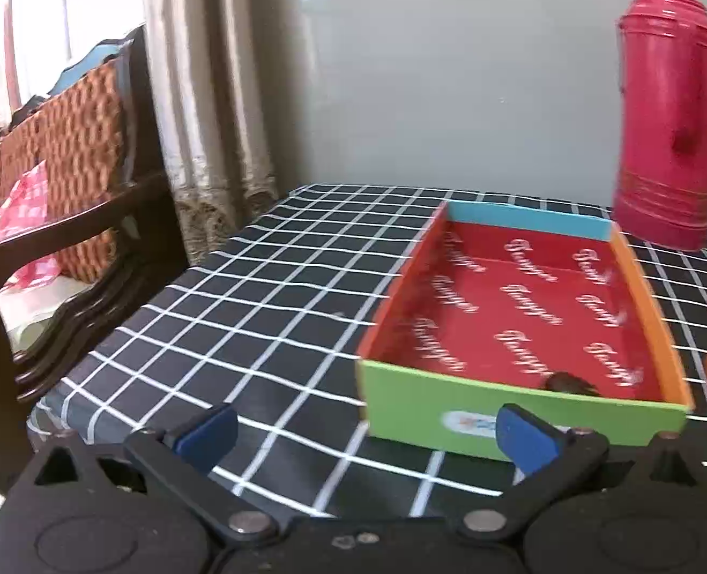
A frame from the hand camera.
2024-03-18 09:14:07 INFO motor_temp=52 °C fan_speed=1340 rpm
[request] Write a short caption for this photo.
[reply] Gripper facing an open, colourful box
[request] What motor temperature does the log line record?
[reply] 52 °C
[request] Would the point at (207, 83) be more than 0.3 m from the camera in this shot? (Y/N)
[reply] Y
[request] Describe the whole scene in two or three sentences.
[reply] A black gripper with blue pads reaches toward a table covered in a black cloth with a white grid. On the table are an open, shallow box with a red printed inside, holding a small dark object, and a tall pinkish-red container. A seat with a woven back and a light curtain are to the left, in front of a plain grey wall.
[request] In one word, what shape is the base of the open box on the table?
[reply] Rectangular
